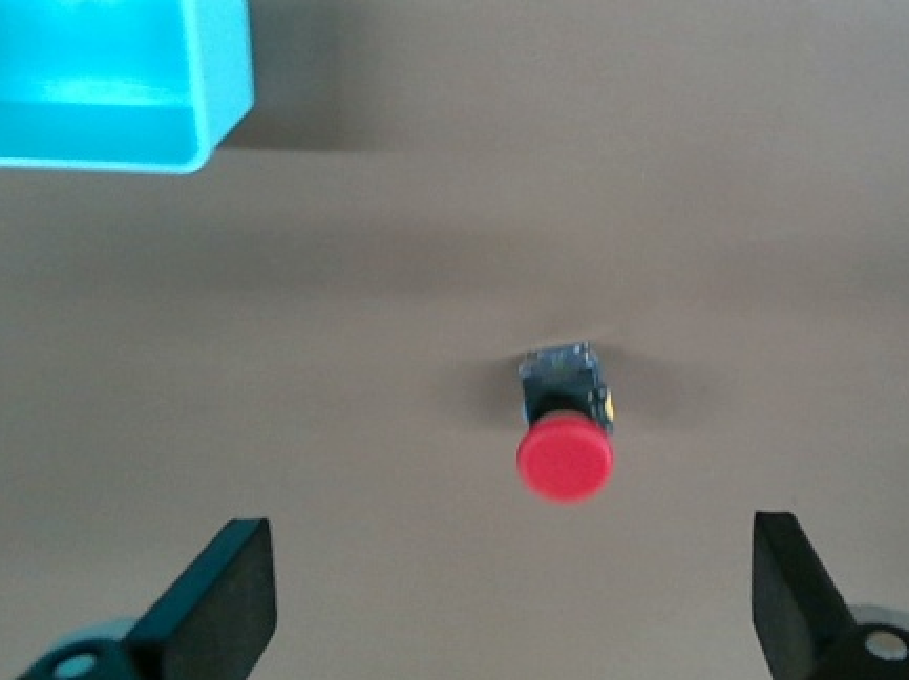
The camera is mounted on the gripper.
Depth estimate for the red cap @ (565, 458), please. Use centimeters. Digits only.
32.2
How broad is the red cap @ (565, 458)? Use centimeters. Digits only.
3.7
